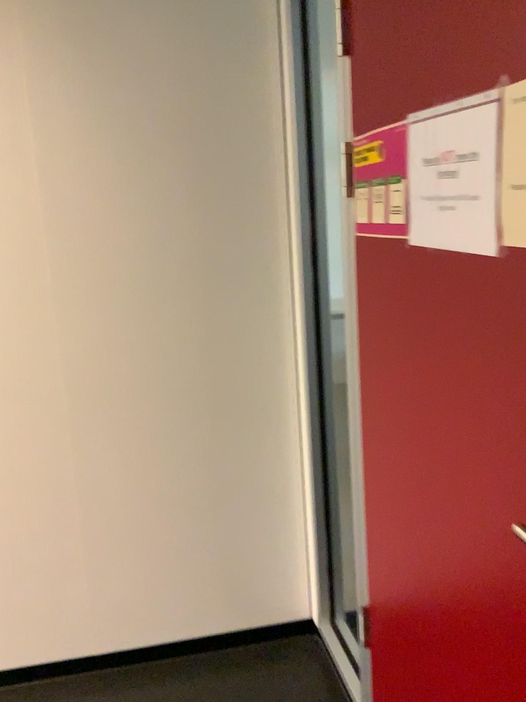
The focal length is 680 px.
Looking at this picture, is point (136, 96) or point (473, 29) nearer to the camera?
point (473, 29)

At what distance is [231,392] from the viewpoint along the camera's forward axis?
7.14ft

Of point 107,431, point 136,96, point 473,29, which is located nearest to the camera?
point 473,29

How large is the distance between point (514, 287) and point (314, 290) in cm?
118

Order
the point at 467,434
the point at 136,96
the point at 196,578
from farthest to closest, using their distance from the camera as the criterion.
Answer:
1. the point at 196,578
2. the point at 136,96
3. the point at 467,434

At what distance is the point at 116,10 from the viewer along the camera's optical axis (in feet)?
6.22

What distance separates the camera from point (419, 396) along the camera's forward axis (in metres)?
1.31

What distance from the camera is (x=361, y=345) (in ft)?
5.35

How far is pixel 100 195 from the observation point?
1.98m

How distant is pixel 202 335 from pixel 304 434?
18.5 inches

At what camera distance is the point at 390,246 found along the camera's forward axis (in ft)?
4.52

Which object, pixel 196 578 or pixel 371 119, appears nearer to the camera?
pixel 371 119

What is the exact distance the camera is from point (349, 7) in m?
1.46

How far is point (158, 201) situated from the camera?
2.01m

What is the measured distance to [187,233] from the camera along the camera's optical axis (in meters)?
2.05

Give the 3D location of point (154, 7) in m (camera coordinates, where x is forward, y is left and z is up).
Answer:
(1.91, 0.31, 0.98)

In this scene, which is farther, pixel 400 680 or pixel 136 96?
pixel 136 96

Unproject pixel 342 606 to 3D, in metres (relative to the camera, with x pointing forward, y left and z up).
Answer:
(2.37, -0.27, -0.88)

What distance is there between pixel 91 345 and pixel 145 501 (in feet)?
1.75

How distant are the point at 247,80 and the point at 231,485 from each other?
4.14ft

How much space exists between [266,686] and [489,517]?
1.42 m

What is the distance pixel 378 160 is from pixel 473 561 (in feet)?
2.64

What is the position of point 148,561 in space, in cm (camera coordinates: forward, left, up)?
(222, 37, -69)
